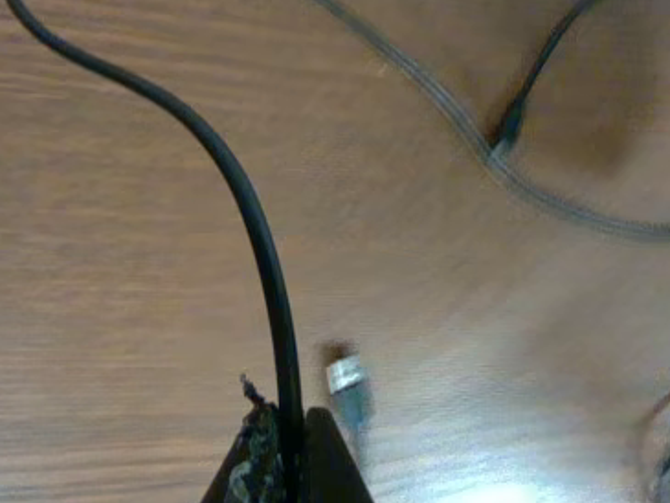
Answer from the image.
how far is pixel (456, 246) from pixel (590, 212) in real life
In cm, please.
6.7 cm
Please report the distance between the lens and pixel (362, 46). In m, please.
0.249 m
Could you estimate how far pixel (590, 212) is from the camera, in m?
0.281 m
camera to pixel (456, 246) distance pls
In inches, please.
10.6 in
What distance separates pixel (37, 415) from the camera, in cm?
23.9 cm
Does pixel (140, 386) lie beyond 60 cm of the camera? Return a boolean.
False
